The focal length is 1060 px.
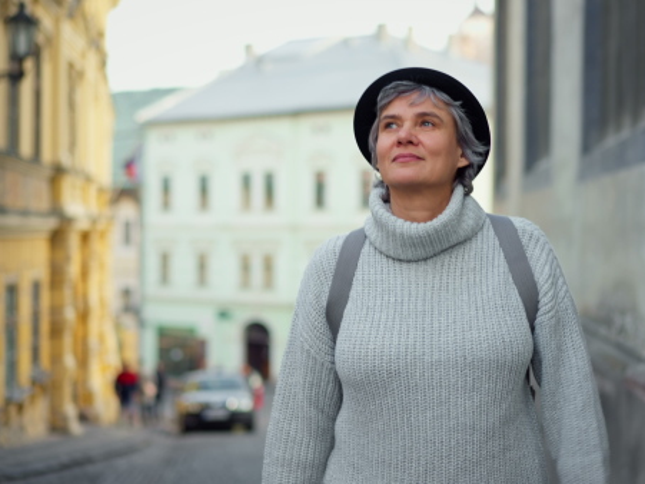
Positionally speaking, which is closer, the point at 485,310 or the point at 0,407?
the point at 485,310

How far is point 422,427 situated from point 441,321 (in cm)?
24

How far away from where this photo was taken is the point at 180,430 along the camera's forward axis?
21.9 meters

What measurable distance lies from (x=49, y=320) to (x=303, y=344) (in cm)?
1676

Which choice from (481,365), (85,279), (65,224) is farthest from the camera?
(85,279)

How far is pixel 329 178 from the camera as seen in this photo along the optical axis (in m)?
42.8

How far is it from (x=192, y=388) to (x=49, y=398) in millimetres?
3914

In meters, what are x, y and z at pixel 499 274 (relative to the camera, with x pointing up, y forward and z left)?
(-0.07, 2.44, -0.41)

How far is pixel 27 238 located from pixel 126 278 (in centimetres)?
3440

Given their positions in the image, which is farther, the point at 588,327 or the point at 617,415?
the point at 588,327

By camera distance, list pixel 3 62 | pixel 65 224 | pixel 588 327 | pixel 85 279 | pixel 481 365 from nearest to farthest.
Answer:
1. pixel 481 365
2. pixel 588 327
3. pixel 3 62
4. pixel 65 224
5. pixel 85 279

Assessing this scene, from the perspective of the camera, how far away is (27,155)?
15691mm

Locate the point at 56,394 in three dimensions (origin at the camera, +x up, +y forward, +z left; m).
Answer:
(-2.68, 18.76, 4.68)

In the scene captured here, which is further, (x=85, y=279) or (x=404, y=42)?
(x=404, y=42)

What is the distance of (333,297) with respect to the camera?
99.8 inches

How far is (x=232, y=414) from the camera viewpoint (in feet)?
69.7

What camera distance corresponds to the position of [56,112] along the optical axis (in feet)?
58.2

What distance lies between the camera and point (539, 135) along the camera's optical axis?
11.2m

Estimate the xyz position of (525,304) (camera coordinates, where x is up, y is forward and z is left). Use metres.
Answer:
(-0.14, 2.42, -0.47)

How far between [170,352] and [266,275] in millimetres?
6017

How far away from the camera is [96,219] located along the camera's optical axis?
70.0 ft

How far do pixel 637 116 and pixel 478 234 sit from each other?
399 cm

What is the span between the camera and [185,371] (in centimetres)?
4594
